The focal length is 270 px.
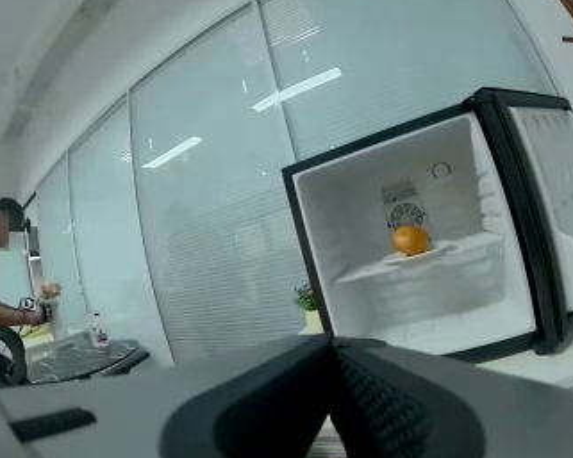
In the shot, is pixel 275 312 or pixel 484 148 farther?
pixel 275 312

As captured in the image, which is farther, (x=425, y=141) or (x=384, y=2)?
(x=384, y=2)

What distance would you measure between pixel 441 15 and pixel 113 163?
7.067 ft

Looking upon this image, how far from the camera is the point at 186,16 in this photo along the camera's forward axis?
1.386 meters

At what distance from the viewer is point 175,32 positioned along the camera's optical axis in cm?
143.0

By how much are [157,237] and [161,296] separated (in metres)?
0.351

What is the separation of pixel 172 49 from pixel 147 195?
93.0 centimetres

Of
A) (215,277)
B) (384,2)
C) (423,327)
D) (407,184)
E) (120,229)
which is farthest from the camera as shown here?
(120,229)

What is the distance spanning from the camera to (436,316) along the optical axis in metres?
0.573

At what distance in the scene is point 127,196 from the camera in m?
1.681

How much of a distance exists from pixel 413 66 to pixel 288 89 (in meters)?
0.543

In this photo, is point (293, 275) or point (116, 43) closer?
point (293, 275)

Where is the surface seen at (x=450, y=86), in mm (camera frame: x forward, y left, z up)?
(787, -596, 524)

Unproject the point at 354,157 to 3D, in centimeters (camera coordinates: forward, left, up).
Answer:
(49.1, -12.9, 13.7)

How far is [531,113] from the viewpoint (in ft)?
1.137

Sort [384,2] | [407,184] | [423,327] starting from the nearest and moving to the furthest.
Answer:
[423,327] → [407,184] → [384,2]

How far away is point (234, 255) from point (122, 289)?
3.528 ft

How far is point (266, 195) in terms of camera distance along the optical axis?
46.31 inches

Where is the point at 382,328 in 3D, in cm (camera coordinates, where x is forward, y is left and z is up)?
(62.8, -23.4, -25.5)

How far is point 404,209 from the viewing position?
0.635m

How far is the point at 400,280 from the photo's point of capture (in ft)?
2.151

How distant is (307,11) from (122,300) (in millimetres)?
2111

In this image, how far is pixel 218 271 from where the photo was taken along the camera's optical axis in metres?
1.339
